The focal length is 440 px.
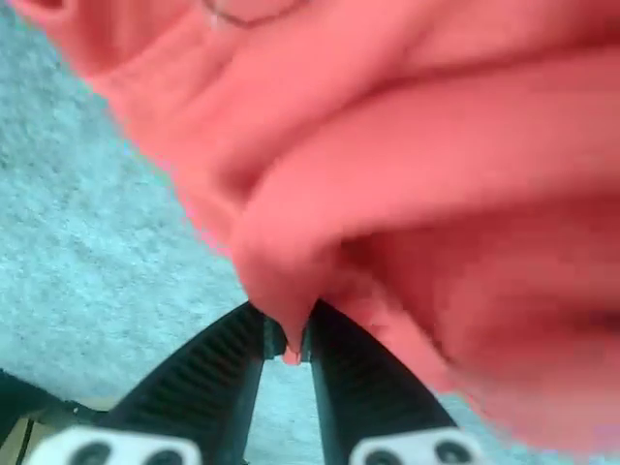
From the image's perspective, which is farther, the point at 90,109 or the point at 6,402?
the point at 6,402

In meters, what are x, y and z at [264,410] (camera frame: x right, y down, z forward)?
(-0.026, 0.085, 0.211)

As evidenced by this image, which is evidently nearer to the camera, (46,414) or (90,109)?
(90,109)

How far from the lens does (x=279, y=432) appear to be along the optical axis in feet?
0.73

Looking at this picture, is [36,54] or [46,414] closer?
[36,54]

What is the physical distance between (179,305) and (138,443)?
9.8 cm

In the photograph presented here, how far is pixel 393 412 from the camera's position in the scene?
86 millimetres

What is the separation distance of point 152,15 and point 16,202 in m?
0.09

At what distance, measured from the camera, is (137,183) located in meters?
0.13

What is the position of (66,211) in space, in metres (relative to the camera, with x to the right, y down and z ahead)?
(-0.080, -0.007, 0.139)

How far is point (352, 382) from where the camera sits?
96 millimetres

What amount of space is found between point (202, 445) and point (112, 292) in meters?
0.11

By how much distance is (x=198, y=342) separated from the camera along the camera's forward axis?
0.342 ft

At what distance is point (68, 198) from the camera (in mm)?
134

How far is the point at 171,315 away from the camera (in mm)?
171

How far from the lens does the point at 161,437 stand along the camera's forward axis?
0.07m

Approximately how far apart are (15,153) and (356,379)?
113mm

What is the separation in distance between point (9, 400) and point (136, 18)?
9.44 inches

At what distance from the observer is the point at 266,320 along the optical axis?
12.1cm

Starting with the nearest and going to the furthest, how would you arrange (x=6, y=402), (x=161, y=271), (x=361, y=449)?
(x=361, y=449) < (x=161, y=271) < (x=6, y=402)

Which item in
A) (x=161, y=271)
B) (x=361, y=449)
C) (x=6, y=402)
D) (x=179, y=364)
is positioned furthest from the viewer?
(x=6, y=402)

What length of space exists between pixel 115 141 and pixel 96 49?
0.03 metres

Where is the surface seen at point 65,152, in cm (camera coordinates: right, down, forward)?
(-7.1, -2.2, 12.2)
